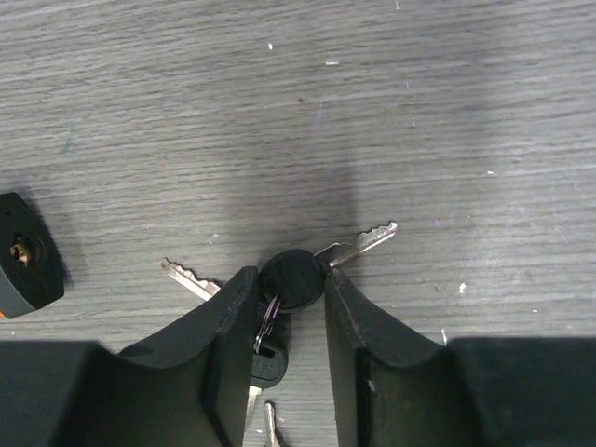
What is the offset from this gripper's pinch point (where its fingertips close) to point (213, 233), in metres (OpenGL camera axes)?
(-0.029, 0.016, -0.005)

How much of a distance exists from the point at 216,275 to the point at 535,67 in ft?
0.430

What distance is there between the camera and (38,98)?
0.153 meters

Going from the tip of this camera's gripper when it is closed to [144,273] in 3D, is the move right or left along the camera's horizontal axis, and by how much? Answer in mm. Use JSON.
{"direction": "left", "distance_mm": 59}

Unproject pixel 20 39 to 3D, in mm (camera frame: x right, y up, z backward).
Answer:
(-103, 68, -149)

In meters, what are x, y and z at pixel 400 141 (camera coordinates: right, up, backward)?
(0.035, 0.028, -0.137)

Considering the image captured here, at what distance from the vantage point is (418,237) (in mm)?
143

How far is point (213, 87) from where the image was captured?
0.467ft

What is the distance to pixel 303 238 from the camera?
14.9cm

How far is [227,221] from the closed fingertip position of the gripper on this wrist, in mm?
31

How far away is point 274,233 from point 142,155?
2.28 inches

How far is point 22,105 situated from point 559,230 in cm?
20.1

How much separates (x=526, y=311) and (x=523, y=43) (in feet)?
0.297

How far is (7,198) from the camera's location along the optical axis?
0.497 ft

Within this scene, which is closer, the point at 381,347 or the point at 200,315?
the point at 381,347

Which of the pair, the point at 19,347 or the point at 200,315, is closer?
the point at 19,347

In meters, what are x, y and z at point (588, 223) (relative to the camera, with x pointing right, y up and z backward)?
(0.097, 0.000, -0.134)

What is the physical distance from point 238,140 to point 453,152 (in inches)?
2.93

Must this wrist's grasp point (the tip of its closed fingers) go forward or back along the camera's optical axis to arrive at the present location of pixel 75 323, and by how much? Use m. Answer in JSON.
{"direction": "forward", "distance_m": 0.023}

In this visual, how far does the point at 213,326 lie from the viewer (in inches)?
3.54

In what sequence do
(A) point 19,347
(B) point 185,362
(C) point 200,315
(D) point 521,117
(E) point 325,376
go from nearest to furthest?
(A) point 19,347
(B) point 185,362
(C) point 200,315
(D) point 521,117
(E) point 325,376

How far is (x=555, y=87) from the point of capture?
127 mm

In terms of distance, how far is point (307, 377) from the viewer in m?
0.161

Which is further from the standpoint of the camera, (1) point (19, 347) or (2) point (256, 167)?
(2) point (256, 167)

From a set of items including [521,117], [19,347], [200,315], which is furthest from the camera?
[521,117]

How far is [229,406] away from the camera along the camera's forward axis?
3.10 inches

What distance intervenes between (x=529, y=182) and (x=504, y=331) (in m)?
0.055
